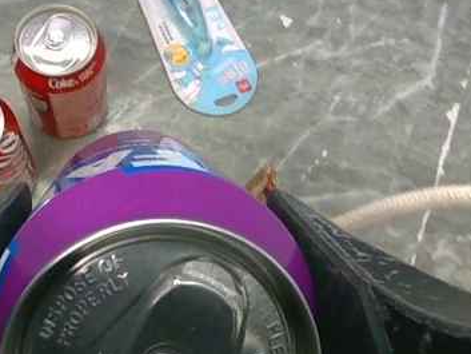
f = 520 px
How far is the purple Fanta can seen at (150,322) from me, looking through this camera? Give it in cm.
8.7 centimeters

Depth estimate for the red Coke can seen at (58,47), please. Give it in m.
0.342 meters

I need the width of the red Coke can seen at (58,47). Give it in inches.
2.3 inches

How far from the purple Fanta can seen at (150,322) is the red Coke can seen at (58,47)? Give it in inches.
10.9 inches

